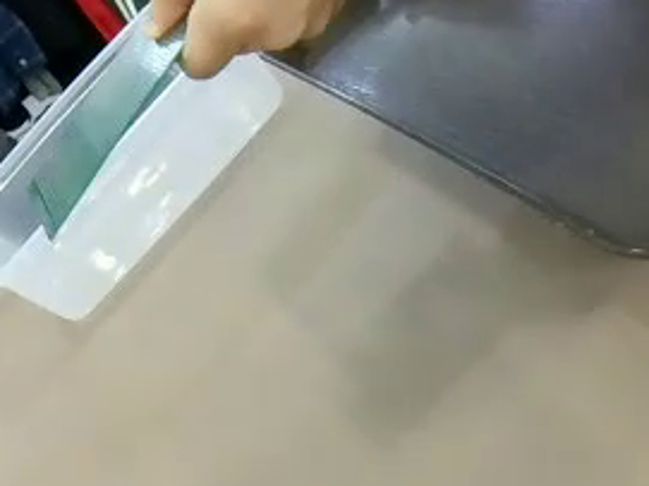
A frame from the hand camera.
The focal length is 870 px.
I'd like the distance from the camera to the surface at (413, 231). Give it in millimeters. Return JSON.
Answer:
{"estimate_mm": 585}
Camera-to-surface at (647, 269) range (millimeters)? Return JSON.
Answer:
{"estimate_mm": 451}
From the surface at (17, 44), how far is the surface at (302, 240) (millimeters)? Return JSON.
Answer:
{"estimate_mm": 1365}
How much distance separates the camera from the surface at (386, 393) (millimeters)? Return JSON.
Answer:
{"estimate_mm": 511}
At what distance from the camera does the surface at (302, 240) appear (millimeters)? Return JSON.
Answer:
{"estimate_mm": 653}
